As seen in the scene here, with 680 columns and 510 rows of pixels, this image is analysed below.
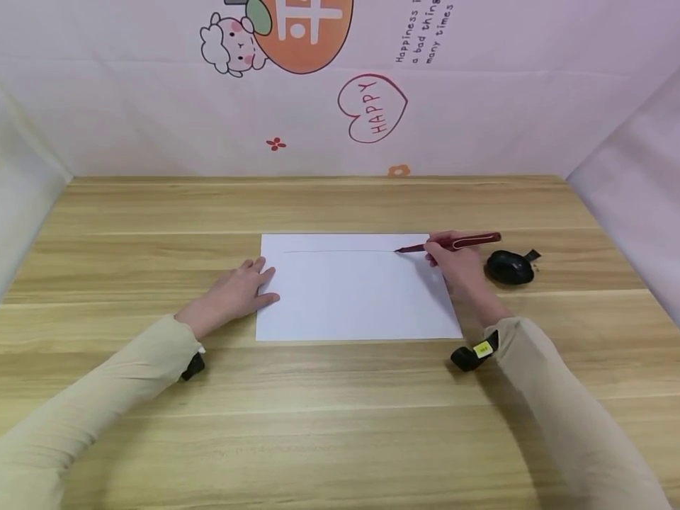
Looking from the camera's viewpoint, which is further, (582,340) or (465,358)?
(582,340)

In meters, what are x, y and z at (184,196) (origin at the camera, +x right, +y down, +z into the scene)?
(-0.290, -0.121, 0.601)

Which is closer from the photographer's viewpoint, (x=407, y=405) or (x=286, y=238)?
(x=407, y=405)

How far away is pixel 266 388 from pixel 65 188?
0.558m

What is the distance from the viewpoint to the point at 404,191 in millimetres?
692

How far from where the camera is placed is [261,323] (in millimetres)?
481

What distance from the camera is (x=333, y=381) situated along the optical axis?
43.9cm

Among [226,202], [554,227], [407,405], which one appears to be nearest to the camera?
[407,405]

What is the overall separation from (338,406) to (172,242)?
38.0 cm

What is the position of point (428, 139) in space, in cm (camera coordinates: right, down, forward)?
(15.9, -23.4, 63.2)

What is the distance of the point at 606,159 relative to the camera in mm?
711

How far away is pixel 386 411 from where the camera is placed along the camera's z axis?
16.87 inches

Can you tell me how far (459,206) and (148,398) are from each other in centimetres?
60.7

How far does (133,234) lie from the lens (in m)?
0.537

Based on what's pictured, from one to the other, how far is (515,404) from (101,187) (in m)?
0.769

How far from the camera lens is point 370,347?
1.545ft

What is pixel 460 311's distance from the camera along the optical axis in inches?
19.90

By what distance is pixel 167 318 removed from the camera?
36.3 centimetres

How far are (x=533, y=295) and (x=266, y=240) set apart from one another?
0.437m

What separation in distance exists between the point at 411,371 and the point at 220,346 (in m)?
0.259

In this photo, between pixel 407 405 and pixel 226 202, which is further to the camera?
pixel 226 202

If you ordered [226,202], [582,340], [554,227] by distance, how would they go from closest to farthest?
[582,340]
[226,202]
[554,227]

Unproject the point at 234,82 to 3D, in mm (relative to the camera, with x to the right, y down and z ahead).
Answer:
(-153, -278, 474)
